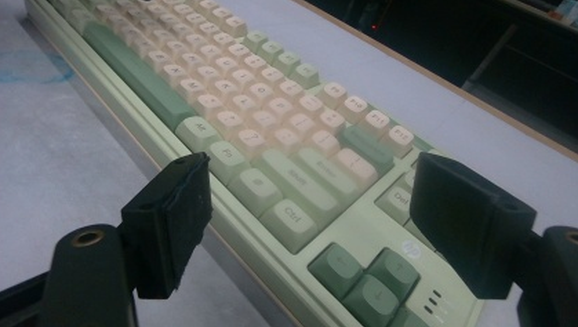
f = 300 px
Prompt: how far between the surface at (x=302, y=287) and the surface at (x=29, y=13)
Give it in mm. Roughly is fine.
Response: About 285 millimeters

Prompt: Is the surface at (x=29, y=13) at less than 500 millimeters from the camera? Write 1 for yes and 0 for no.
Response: 1

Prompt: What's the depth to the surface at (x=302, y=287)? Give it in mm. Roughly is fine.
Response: About 123 millimeters

